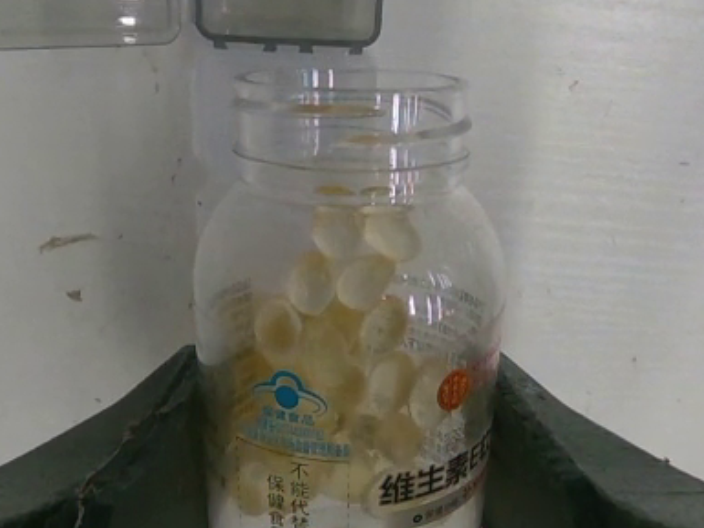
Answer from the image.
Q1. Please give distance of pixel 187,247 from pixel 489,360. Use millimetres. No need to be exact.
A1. 107

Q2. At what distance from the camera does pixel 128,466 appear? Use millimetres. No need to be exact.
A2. 85

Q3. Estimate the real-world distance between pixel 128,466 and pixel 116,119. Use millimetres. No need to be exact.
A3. 115

